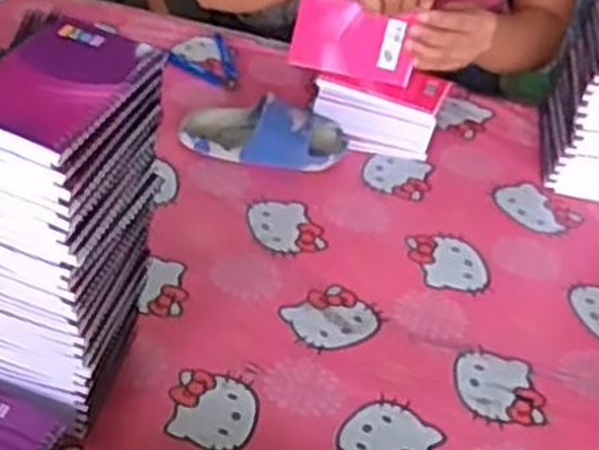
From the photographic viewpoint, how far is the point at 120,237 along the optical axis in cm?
64.0

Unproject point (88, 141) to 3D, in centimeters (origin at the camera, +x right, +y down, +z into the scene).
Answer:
(-12.5, -5.0, 53.3)

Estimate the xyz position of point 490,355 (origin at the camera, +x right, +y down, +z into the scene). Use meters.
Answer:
(0.170, 0.121, 0.863)

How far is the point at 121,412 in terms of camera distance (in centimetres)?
72.2

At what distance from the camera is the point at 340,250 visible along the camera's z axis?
3.090ft

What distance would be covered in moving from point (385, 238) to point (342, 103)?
0.653ft

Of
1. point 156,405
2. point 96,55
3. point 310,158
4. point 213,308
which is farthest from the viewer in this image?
point 310,158

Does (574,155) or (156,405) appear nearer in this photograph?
(156,405)

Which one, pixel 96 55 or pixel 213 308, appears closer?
pixel 96 55

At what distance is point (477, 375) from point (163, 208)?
350 millimetres

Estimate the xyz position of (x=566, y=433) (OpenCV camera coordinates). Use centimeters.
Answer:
(22.2, 17.8, 80.4)

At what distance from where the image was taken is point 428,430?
2.545ft

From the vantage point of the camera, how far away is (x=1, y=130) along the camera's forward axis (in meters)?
0.512

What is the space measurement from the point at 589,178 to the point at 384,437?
0.447m

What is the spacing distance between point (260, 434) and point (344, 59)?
0.499 metres

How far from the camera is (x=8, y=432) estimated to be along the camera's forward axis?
70.3 centimetres

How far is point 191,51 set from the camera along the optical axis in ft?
3.968

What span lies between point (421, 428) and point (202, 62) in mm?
591

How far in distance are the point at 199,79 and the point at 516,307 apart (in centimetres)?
48.5

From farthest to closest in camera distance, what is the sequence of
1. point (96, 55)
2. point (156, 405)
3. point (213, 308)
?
point (213, 308)
point (156, 405)
point (96, 55)

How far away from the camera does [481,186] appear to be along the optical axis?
107.2 cm

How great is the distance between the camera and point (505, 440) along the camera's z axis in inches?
30.92
